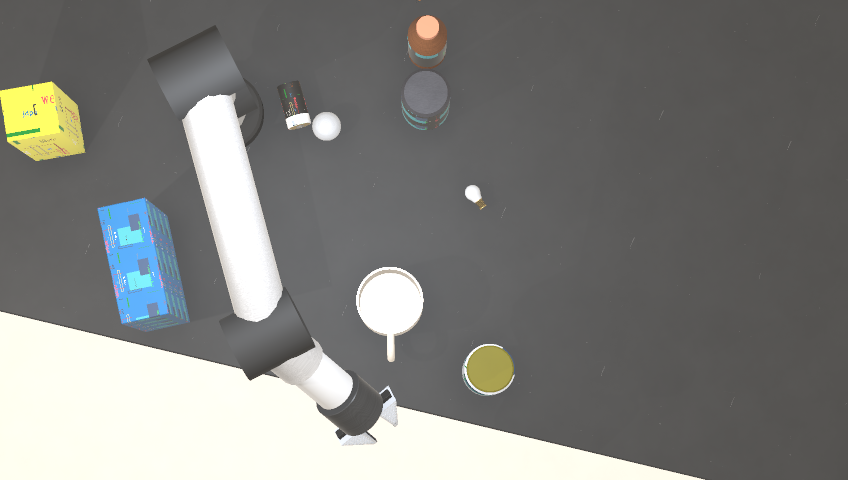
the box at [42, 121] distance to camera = 247 centimetres
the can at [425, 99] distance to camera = 254 centimetres
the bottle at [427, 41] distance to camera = 253 centimetres
